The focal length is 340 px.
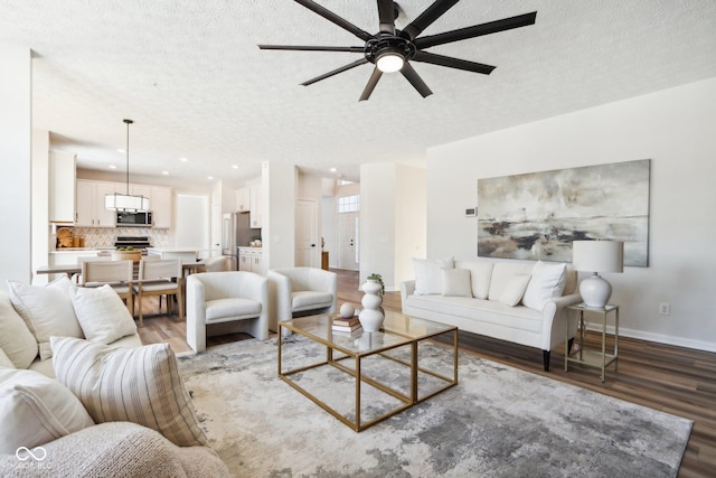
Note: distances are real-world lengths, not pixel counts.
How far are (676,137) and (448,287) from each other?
9.27 ft

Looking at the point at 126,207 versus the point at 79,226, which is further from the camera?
the point at 79,226

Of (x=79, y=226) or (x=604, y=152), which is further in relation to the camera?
(x=79, y=226)

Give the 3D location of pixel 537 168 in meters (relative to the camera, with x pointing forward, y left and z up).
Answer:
(4.52, -2.40, 0.94)

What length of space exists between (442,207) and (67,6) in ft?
16.1

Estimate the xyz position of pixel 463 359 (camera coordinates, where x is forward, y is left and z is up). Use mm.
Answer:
(3188, -999, -1141)

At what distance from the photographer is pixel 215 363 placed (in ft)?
10.1

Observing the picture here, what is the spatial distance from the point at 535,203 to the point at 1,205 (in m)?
5.47

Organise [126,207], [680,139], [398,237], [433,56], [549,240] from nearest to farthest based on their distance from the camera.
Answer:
[433,56] < [680,139] < [549,240] < [126,207] < [398,237]

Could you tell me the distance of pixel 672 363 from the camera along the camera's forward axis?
3.09m

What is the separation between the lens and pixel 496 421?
7.05ft

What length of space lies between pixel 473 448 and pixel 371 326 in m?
1.02

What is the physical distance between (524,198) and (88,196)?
857 cm

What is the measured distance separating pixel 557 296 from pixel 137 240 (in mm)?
8862

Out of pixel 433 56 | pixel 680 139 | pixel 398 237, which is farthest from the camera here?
pixel 398 237

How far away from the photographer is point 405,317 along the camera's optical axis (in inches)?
119

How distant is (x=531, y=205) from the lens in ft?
14.9

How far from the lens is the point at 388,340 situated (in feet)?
7.90

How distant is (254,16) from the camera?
7.73 ft

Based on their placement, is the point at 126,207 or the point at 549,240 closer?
the point at 549,240

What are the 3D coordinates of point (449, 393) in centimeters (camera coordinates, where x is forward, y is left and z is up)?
(252, -68, -115)

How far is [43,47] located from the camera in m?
2.73

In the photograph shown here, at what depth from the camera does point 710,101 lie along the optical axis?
3328 millimetres
